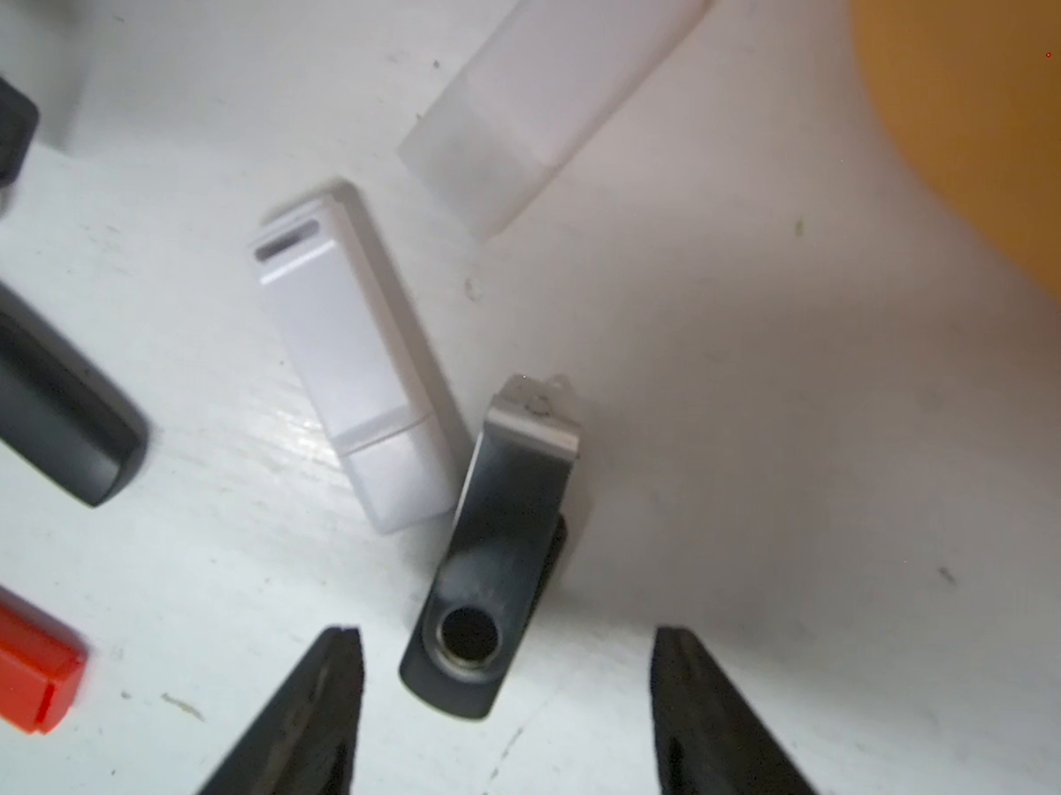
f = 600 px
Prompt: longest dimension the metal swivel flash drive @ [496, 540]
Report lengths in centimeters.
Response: close to 5.9 cm

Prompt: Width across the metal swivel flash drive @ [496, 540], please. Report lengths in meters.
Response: Probably around 0.019 m.

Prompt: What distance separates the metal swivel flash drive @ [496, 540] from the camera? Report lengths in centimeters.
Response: I'd say 10.2 cm.

